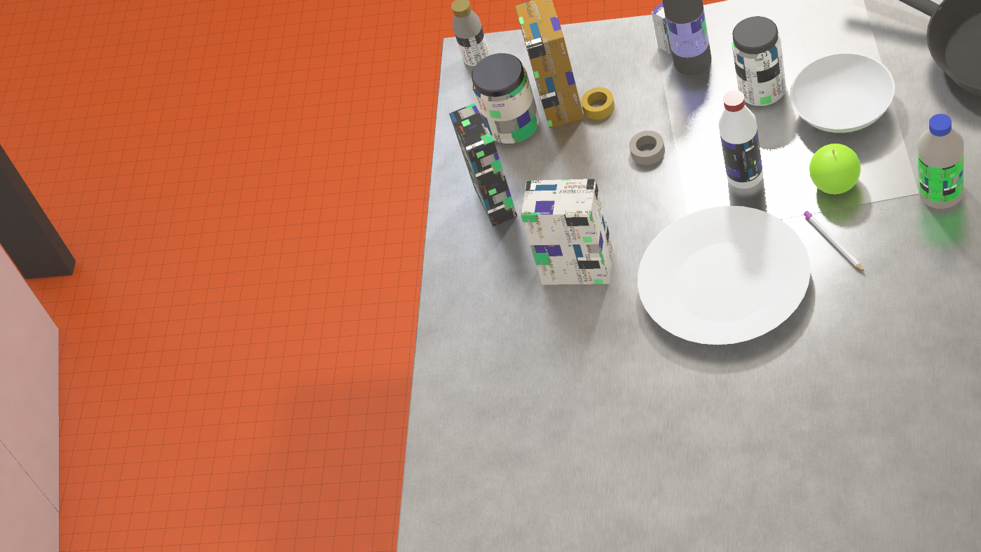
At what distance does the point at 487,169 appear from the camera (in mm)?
2612

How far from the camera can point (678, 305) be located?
8.348 ft

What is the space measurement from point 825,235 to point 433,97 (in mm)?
1508

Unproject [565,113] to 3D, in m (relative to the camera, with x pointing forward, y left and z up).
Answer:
(2.783, -0.116, 0.254)

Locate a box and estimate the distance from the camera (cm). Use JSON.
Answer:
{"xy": [549, 61], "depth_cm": 269.1}

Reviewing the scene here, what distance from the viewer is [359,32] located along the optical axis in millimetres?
4074

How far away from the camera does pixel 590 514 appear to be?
2.379 m

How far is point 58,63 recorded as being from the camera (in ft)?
13.862

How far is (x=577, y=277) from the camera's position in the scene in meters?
2.596

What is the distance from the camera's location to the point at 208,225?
381.7 centimetres

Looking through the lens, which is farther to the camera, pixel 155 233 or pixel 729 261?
pixel 155 233

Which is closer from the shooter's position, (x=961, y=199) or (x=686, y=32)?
(x=961, y=199)

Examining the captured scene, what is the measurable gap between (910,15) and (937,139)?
15.52 inches

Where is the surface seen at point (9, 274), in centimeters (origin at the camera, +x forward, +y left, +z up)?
(351.0, 94.4, 0.2)

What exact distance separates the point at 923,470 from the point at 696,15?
2.620 feet

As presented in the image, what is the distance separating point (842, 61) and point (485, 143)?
0.578 m

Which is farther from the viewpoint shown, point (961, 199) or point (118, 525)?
point (118, 525)

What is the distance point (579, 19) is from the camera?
395.2 cm
